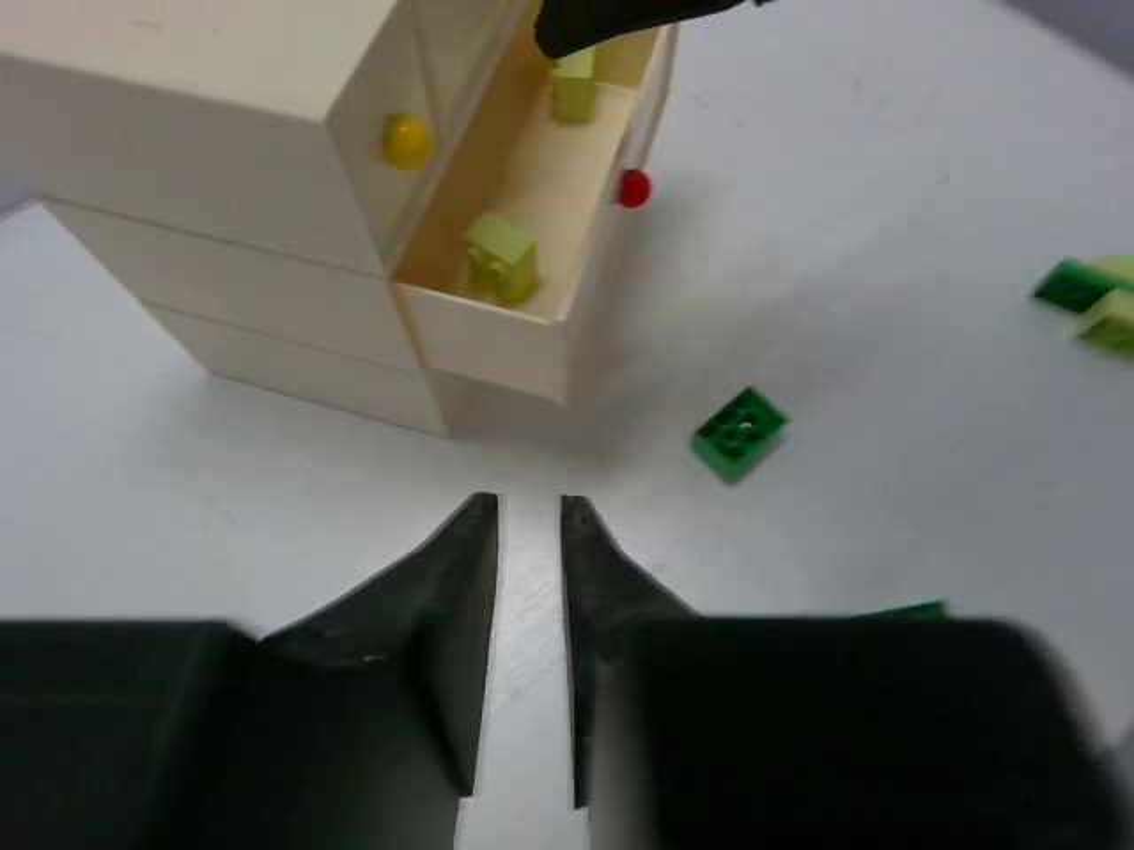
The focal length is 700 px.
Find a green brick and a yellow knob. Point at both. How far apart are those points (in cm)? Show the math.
Green brick: pixel (730, 441), depth ≈ 40.7 cm
Yellow knob: pixel (408, 140), depth ≈ 25.3 cm
Offset in the image plane ≈ 19.3 cm
Depth offset = 40.7 - 25.3 = 15.4 cm
Straight-line distance = √(offset in the image plane² + depth offset²) = √(19.3² + 15.4²) = 24.7 cm
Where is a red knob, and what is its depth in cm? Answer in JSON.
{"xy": [635, 186], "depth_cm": 34.6}
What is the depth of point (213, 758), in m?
0.035
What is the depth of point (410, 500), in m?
0.410
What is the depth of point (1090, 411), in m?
0.423
